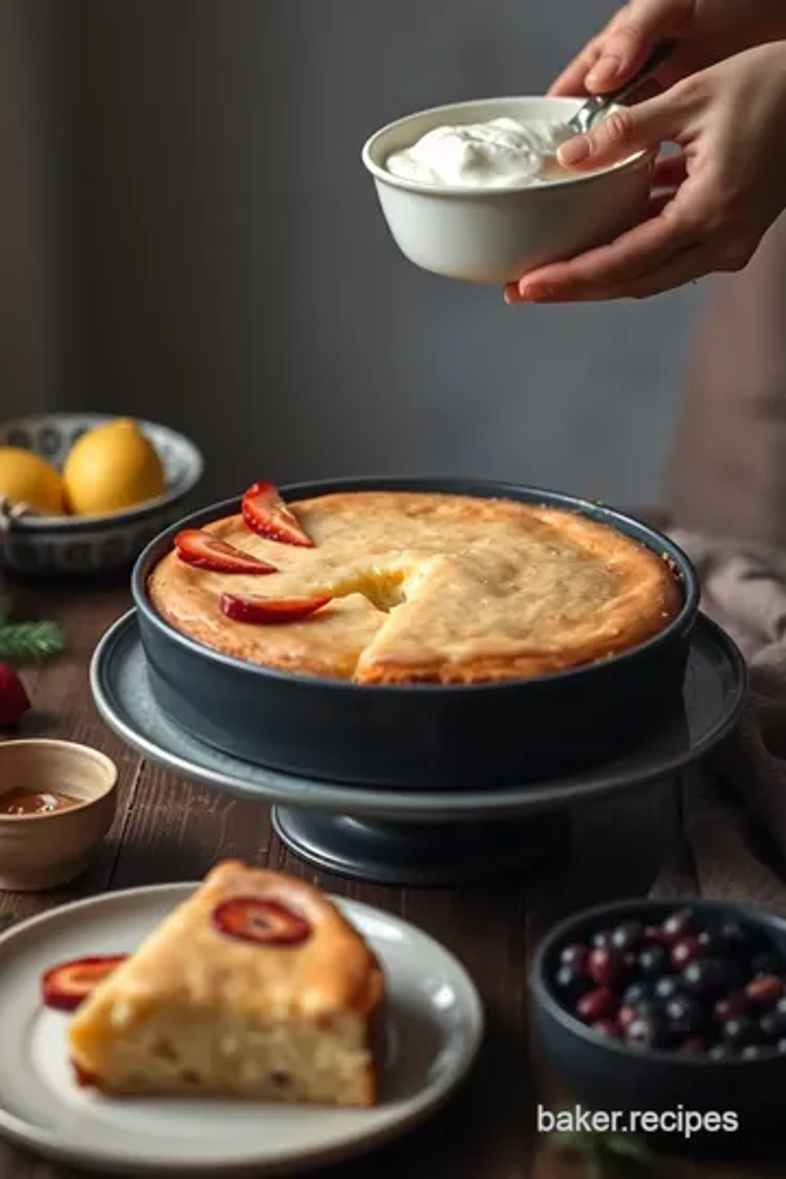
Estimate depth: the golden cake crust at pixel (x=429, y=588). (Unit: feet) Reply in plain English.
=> Approximately 4.4 ft.
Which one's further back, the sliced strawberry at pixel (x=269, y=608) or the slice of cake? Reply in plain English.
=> Looks like the sliced strawberry.
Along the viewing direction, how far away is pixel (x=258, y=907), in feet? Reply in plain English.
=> Looks like 3.8 ft.
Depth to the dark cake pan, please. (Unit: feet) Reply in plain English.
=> Close to 4.0 ft.
